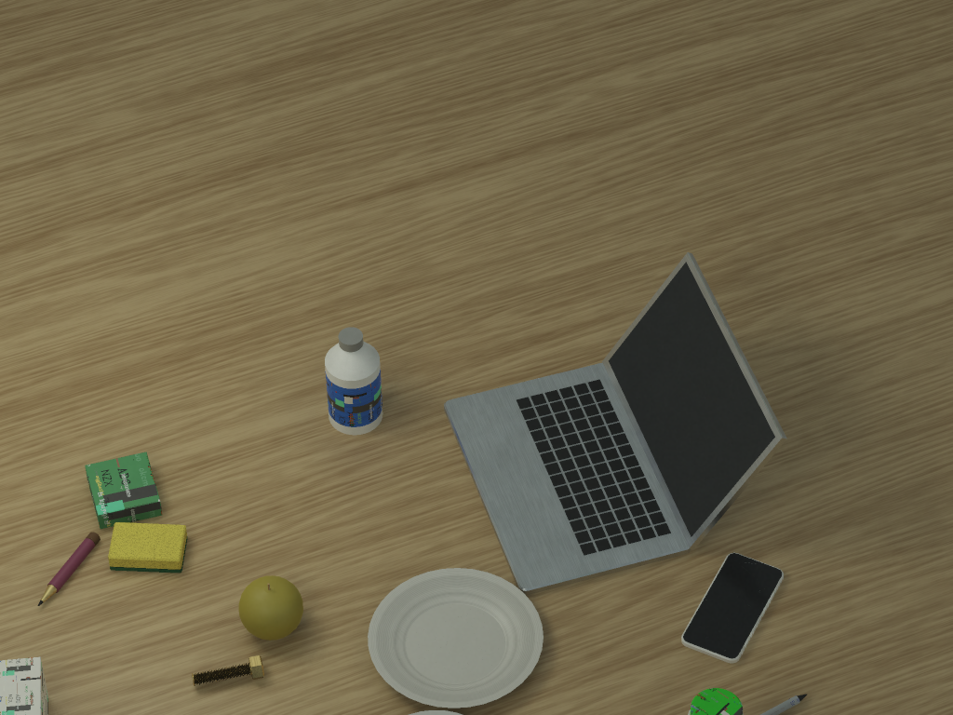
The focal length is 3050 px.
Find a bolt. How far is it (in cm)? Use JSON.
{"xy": [224, 673], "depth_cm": 354.6}
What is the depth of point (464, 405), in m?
3.829
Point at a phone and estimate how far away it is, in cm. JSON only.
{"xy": [732, 608], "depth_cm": 361.0}
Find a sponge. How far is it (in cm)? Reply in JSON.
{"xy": [147, 547], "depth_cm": 366.4}
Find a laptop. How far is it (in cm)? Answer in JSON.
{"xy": [621, 444], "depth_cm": 378.1}
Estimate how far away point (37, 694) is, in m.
3.455
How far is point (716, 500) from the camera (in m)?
3.644
